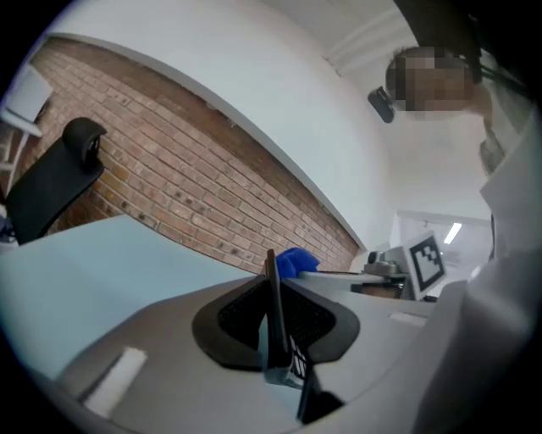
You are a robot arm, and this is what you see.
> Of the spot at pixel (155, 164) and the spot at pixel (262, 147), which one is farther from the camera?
the spot at pixel (262, 147)
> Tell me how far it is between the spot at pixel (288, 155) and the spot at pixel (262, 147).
~178 millimetres
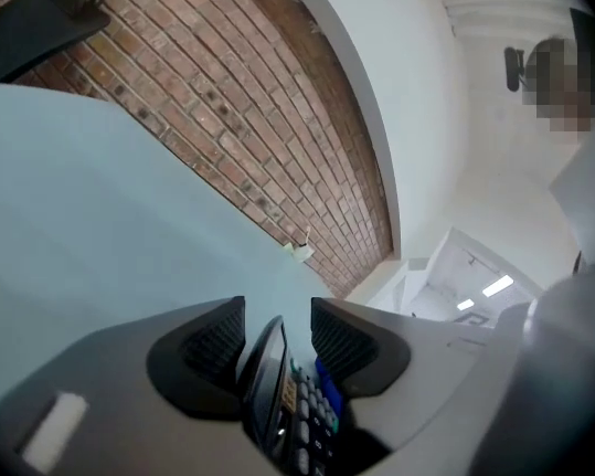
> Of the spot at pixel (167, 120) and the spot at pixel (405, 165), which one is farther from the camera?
the spot at pixel (405, 165)
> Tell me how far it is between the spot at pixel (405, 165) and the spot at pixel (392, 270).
~1232 millimetres
